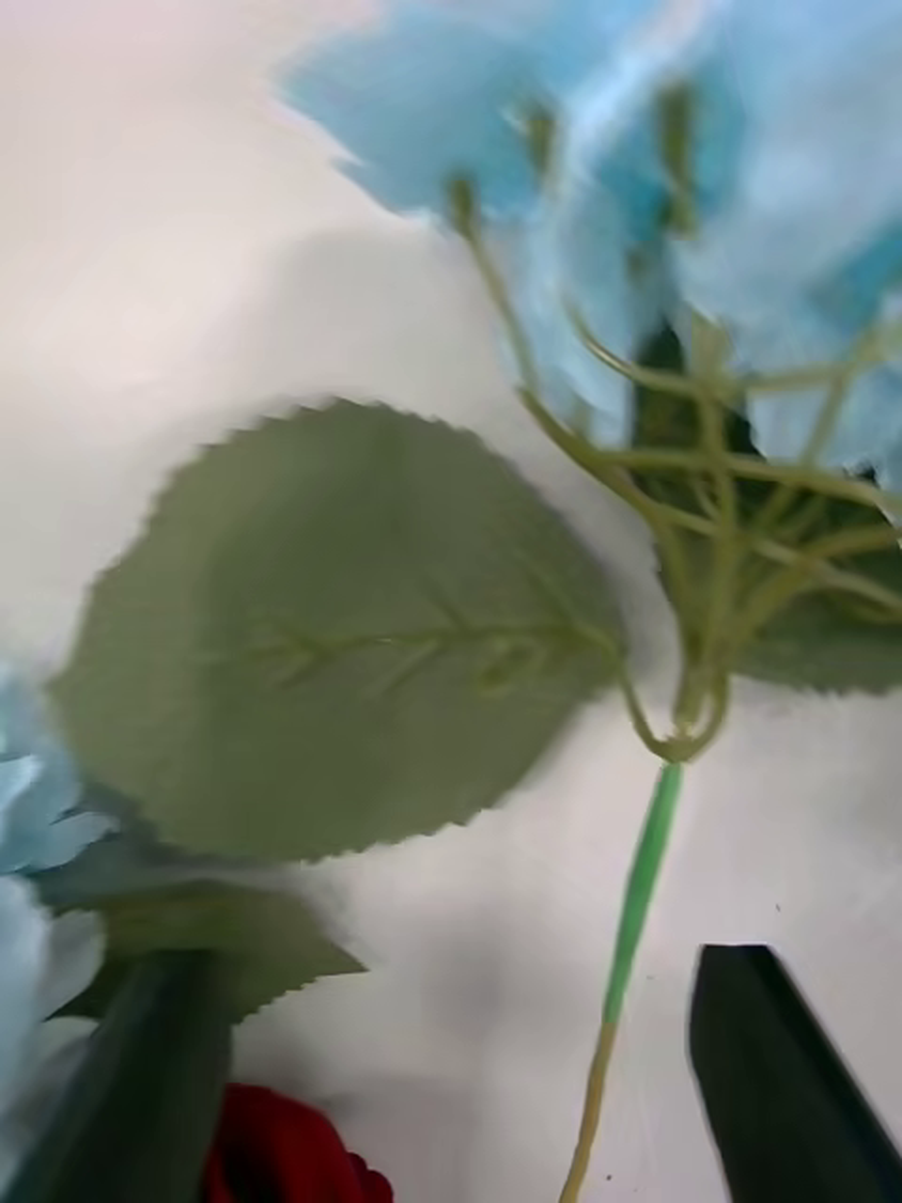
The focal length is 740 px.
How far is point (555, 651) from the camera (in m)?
0.146
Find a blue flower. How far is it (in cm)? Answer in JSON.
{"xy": [47, 837], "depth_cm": 14.6}
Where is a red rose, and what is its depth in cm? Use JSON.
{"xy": [258, 1141], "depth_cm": 13.7}
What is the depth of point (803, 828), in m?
0.144
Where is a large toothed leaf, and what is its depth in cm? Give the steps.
Position in the image: (305, 632)
Opposite edges: (165, 495), (495, 800)
Span in pixels = √((495 - 165)² + (800 - 495)²) = 449 px
True span ≈ 8.8 cm
Distance = focal length × true span / span in pixels = 740 × 8.8 / 449 = 14.5 cm
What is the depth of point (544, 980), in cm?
15.1
